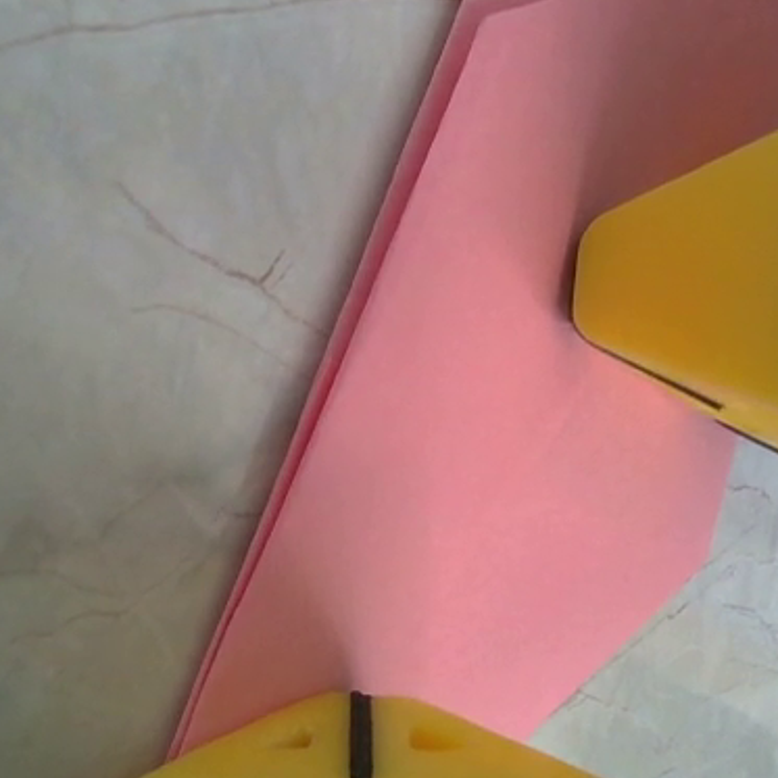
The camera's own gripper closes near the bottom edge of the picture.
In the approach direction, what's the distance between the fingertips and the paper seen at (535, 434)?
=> 0.030m
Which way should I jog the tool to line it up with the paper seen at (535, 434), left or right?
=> Right
